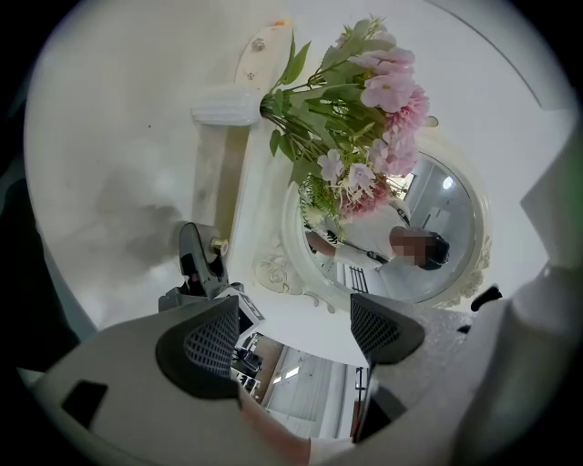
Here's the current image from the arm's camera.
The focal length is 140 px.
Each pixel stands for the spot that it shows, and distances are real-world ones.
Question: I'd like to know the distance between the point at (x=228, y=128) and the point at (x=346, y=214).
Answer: 27.4 cm

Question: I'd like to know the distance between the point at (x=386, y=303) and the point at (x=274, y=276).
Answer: 38.3 cm

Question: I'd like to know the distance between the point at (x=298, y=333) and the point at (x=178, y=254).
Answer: 60.0 cm

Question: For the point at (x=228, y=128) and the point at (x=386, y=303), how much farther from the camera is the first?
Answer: 16.2 cm

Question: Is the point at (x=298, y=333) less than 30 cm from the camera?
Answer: No

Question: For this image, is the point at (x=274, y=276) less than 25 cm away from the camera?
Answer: No

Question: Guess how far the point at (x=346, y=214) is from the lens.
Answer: 15.2 cm

